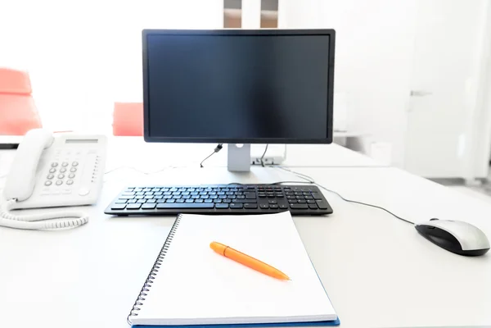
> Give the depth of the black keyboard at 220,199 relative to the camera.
about 88.9cm
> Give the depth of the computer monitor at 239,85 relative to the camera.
about 105.7cm
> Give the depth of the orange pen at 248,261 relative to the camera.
about 65.1cm
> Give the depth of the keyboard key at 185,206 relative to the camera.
about 85.5cm
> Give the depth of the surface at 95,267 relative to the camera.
about 66.4cm
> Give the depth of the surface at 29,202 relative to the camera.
about 86.8cm
